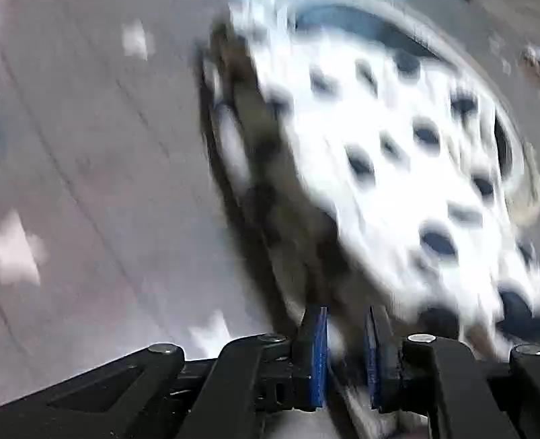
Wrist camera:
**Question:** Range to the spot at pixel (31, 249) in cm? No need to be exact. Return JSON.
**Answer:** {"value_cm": 19}

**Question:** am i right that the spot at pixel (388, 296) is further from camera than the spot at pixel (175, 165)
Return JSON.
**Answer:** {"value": false}

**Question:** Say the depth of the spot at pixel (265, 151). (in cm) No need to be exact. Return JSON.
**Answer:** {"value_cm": 23}

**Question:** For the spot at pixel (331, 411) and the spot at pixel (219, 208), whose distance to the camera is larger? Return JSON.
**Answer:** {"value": "spot at pixel (219, 208)"}

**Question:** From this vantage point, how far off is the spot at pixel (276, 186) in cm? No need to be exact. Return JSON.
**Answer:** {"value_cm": 22}

